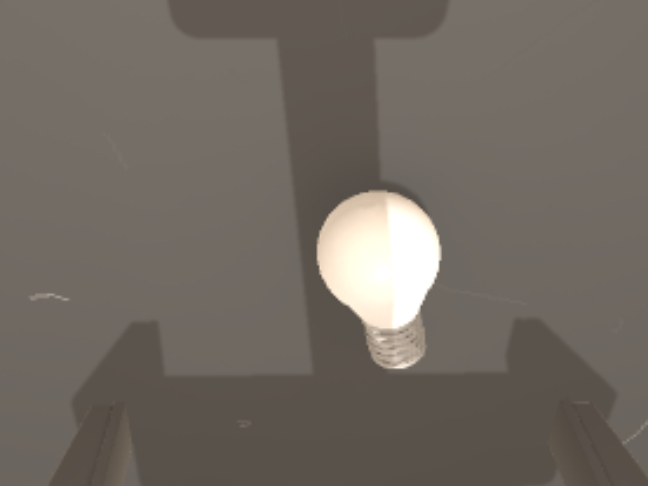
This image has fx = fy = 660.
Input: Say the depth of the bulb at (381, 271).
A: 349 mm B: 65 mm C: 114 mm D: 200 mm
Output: C: 114 mm
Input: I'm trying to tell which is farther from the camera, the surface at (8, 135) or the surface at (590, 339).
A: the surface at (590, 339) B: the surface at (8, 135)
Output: A: the surface at (590, 339)
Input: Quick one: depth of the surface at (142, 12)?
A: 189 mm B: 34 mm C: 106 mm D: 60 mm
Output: C: 106 mm
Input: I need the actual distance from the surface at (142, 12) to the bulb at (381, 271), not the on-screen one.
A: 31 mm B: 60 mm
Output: B: 60 mm
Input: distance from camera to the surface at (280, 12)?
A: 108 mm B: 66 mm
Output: A: 108 mm
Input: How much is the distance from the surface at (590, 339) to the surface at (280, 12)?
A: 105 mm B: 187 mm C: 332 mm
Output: A: 105 mm
